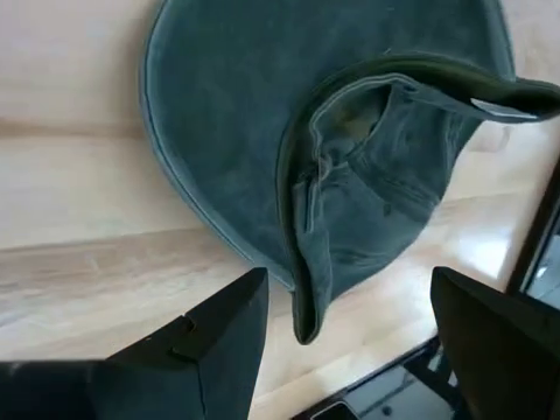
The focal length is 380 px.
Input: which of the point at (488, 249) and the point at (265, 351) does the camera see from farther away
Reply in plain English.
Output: The point at (488, 249), it's more distant.
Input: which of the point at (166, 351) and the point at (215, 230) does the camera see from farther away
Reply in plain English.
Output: The point at (215, 230), it's more distant.
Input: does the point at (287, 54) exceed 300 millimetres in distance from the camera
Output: No
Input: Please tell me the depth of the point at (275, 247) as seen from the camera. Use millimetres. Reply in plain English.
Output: It's about 191 millimetres away.
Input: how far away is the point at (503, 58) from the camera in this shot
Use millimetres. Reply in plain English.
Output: Around 183 millimetres.
